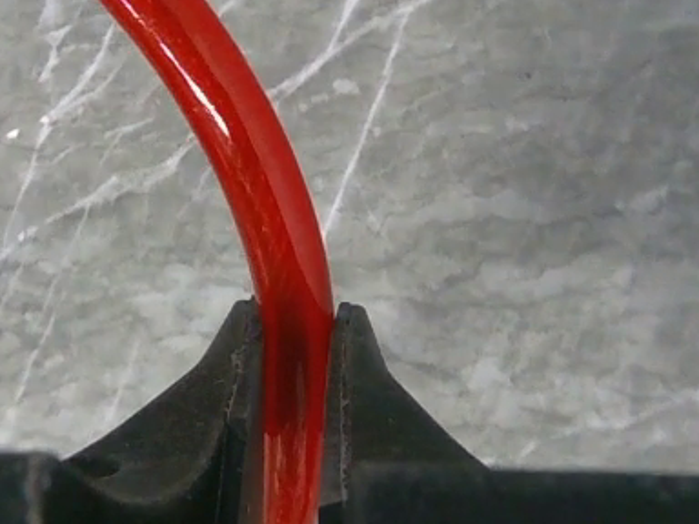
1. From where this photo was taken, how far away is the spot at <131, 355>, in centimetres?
28.0
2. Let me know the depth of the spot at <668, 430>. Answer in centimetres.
26.1
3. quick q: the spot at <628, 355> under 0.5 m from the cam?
yes
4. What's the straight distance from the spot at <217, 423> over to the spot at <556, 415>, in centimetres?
19.8
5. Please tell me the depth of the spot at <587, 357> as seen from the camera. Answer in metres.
0.263
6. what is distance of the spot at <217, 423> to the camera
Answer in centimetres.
8.8
